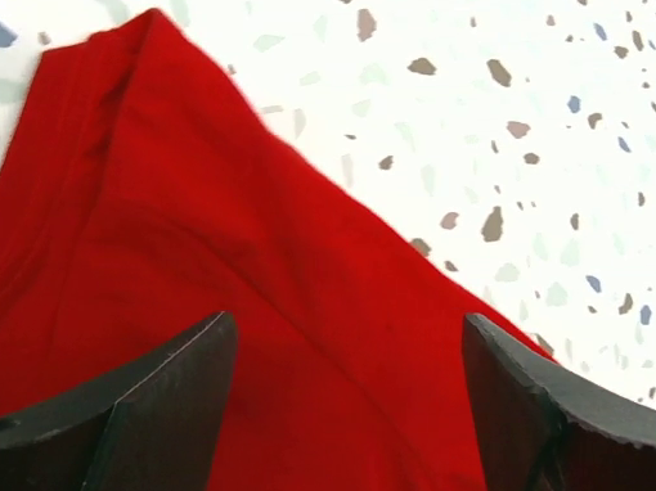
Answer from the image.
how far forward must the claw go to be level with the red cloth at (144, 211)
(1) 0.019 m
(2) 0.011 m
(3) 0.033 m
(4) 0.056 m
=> (4) 0.056 m
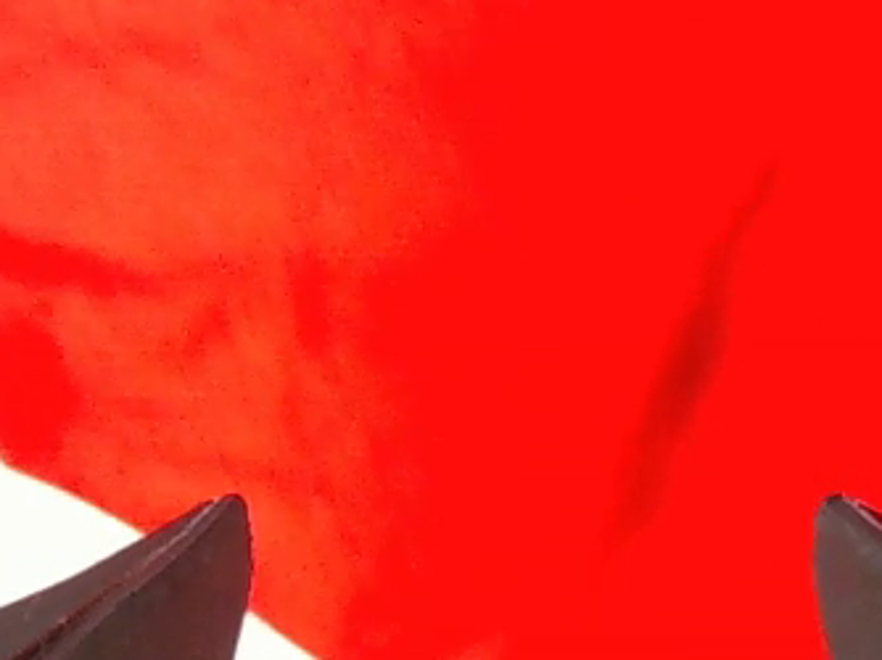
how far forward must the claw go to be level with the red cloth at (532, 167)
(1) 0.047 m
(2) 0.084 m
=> (2) 0.084 m
